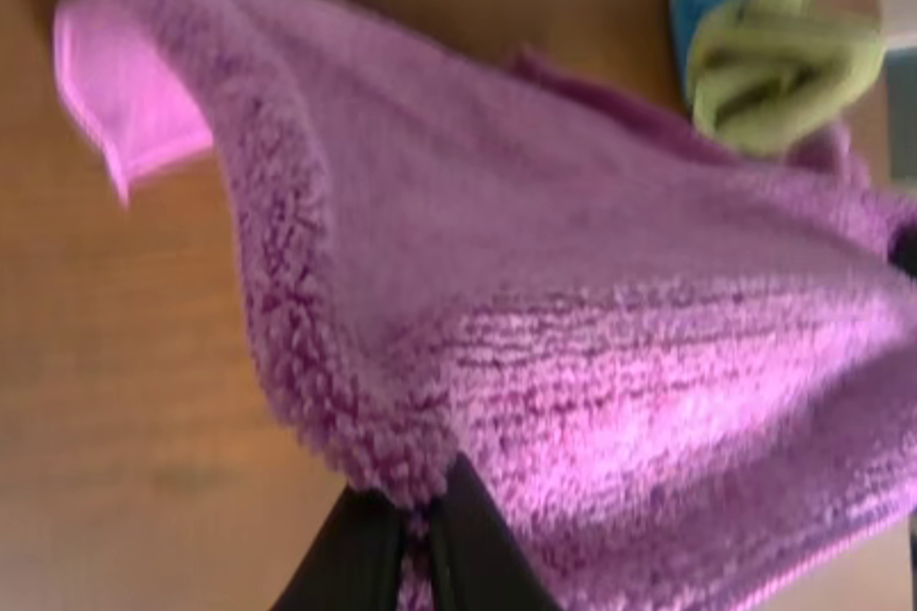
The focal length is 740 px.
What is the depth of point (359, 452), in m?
0.082
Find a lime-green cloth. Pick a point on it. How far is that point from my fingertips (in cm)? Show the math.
Where the fingertips would meet: pixel (393, 485), depth ≈ 9.5 cm
Lime-green cloth: pixel (783, 58), depth ≈ 47.2 cm
Ahead = object depth − fingertip depth = 47.2 − 9.5 = 37.7 cm
Right of the fingertips ≈ 24.6 cm
Down from the fingertips ≈ -14.0 cm
Distance = √(ahead² + right² + down²) = √(37.7² + 24.6² + (-14.0)²) = 47.1 cm
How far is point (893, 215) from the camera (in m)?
0.259
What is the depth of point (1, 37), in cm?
24.2
